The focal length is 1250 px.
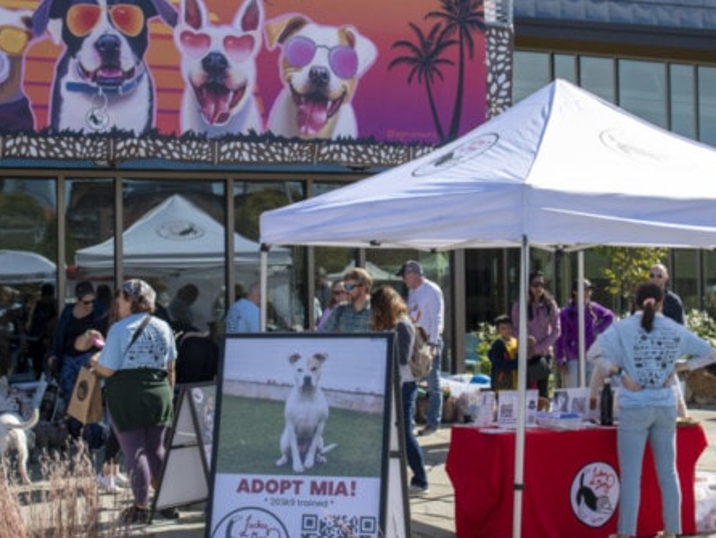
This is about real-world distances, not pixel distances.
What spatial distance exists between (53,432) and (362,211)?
15.1 ft

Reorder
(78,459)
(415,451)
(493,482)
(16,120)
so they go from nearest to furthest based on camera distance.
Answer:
(78,459), (493,482), (415,451), (16,120)

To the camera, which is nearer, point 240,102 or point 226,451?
point 226,451

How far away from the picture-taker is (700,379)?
16.8 m

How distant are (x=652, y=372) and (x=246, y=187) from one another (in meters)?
8.81

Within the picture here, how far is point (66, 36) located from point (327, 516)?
9.14 meters

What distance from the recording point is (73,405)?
906 cm

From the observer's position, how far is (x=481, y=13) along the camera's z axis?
15273 millimetres

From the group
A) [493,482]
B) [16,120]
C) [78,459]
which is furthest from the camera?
[16,120]

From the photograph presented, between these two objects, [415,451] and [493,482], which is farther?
[415,451]

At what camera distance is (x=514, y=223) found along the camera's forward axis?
6523 mm

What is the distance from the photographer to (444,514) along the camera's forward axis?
346 inches

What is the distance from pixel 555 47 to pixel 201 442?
13397 mm

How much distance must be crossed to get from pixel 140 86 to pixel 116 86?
0.27 metres

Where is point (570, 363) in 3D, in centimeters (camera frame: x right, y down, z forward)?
(216, 96, 1294)

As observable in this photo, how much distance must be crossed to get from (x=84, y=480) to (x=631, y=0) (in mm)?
70863

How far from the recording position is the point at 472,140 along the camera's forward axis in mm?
8154

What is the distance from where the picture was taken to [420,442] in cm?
1237

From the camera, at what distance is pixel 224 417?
19.5 ft

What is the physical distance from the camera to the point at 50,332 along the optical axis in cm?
1437

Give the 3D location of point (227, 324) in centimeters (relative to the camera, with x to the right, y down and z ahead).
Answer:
(-137, 58, 1307)

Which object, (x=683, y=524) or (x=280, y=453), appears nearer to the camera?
(x=280, y=453)

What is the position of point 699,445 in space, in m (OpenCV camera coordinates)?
(2.12, 1.10, 7.95)
